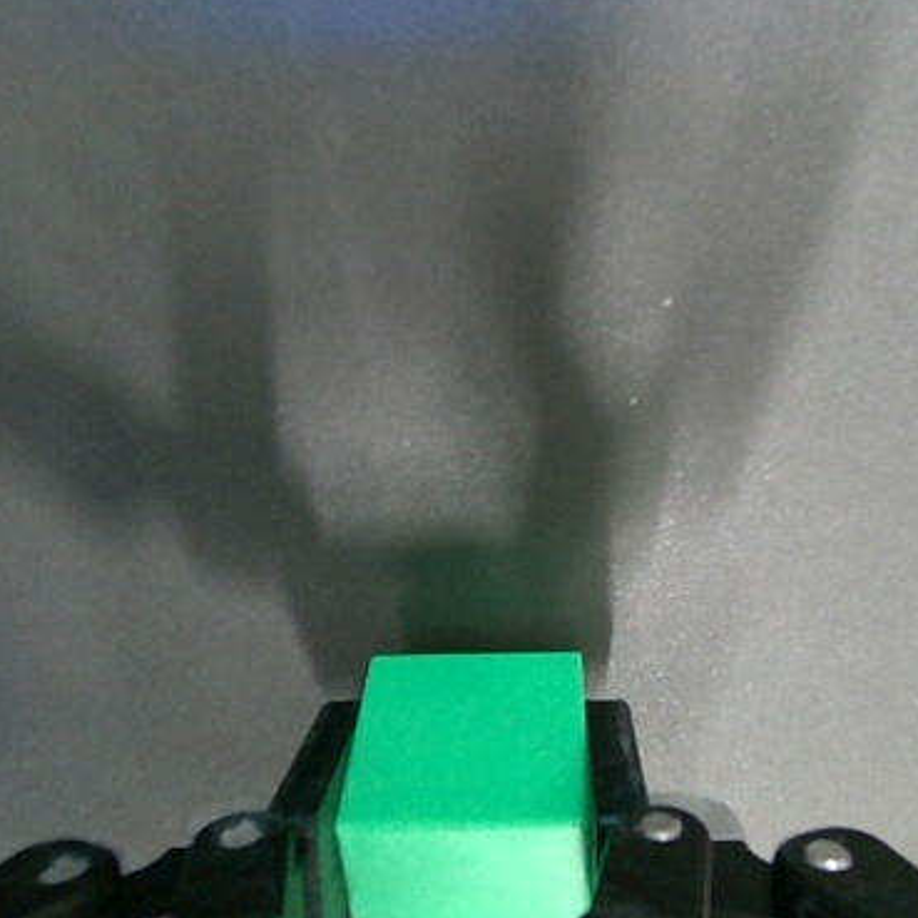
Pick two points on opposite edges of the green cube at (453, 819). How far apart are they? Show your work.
Real span ≈ 3.3 cm
Edges: (336, 822), (590, 816)
Apparent span = sqrt((590 - 336)^2 + (822 - 816)^2) = 254 px
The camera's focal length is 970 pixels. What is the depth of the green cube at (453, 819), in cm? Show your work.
Depth = focal length * real span / apparent span = 970 * 3.3 / 254 = 12.6 cm
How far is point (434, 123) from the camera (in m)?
0.121
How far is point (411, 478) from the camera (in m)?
0.146
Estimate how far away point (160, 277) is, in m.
0.130
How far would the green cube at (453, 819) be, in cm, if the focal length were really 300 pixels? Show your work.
Depth = focal length * real span / apparent span = 300 * 3.3 / 254 = 3.9 cm
